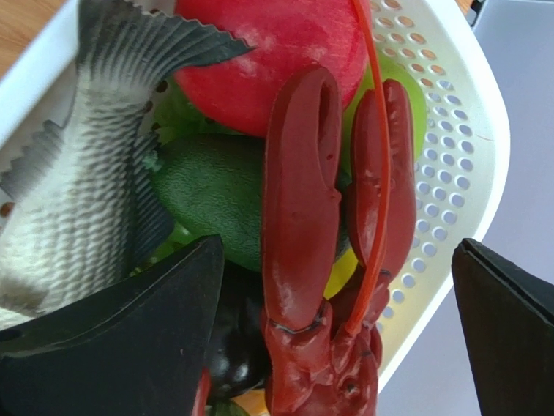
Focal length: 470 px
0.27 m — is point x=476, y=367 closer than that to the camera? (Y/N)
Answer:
Y
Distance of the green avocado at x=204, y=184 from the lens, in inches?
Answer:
7 in
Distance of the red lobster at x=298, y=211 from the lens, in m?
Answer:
0.14 m
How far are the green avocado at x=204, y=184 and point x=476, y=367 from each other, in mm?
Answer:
109 mm
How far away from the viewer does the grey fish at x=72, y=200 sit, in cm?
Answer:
16 cm
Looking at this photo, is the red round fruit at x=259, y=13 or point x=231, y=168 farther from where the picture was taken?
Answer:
Point x=231, y=168
